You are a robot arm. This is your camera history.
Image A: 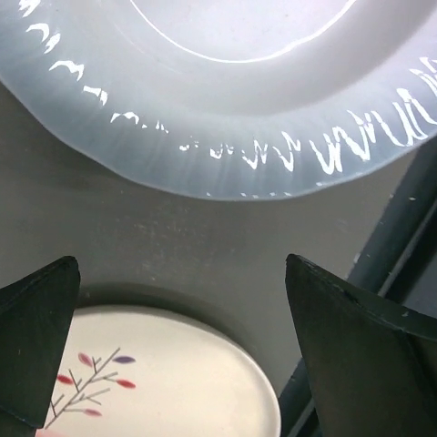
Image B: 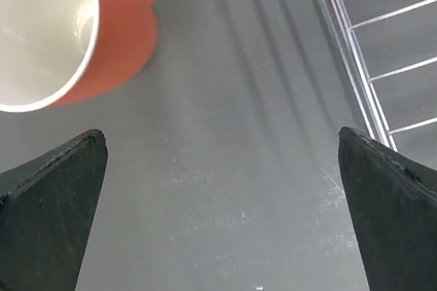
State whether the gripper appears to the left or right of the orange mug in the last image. right
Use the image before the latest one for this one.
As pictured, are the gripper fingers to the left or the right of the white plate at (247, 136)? left
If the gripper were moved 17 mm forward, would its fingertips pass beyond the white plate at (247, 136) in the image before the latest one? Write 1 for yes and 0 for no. 0
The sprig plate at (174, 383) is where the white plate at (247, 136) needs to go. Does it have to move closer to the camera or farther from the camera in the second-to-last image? farther
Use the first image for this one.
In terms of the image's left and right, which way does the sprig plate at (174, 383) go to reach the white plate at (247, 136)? right
